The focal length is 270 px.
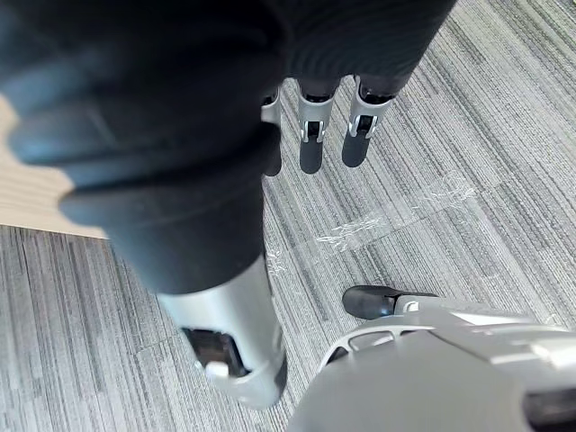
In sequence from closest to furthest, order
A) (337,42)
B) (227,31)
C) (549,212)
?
(227,31)
(337,42)
(549,212)

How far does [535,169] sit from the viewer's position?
490 mm

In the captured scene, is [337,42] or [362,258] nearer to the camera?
[337,42]

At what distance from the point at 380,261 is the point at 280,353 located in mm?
516

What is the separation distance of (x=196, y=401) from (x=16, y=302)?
796 millimetres

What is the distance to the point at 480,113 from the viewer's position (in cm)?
53.4

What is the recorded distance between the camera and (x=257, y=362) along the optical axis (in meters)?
0.073

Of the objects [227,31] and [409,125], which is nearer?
[227,31]

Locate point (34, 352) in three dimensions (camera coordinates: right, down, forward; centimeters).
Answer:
(-79.0, 40.5, 86.1)

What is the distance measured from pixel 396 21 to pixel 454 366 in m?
0.140

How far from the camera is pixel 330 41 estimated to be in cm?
6.6

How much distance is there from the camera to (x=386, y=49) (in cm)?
7.4

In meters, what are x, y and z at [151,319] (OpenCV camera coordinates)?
(-0.340, 0.246, 0.716)

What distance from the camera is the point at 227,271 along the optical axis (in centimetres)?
6.3

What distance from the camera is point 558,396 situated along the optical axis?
10.0cm

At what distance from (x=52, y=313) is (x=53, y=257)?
180mm

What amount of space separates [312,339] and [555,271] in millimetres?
449

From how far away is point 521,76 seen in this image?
1.703ft

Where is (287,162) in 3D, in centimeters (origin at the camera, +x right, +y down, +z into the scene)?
(1.7, -15.5, 65.6)

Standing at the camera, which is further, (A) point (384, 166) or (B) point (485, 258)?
(A) point (384, 166)

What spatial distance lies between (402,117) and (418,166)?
11.5cm

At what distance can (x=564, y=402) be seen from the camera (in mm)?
97

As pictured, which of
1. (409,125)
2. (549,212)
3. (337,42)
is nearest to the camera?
(337,42)
